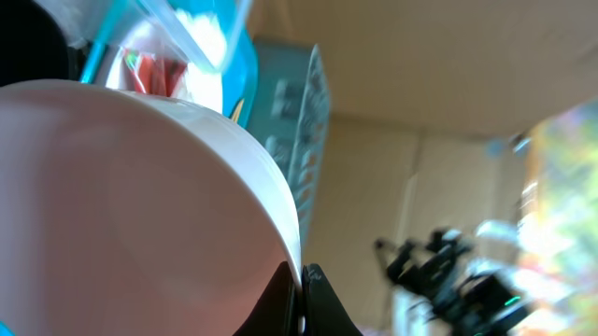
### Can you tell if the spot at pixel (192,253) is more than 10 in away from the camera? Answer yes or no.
no

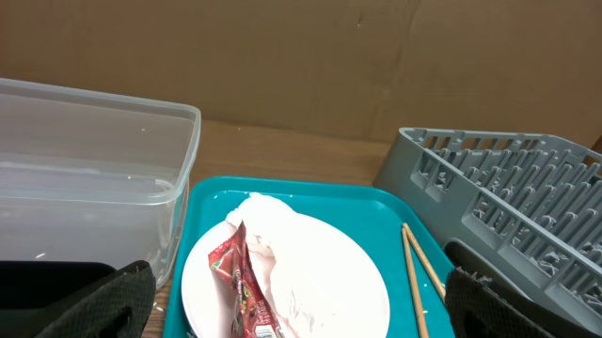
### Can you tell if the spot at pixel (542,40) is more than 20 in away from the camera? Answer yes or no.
yes

